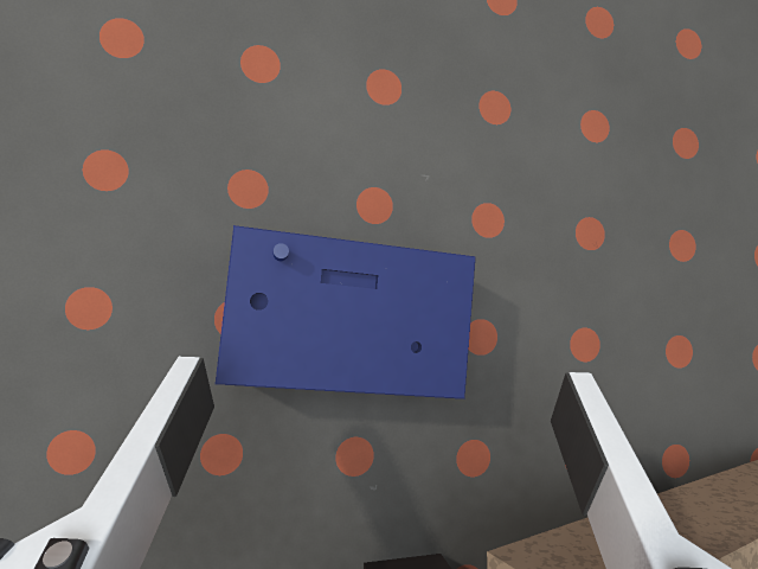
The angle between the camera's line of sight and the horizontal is 77°.
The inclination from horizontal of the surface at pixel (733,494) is 90°.
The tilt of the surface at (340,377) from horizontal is 0°.
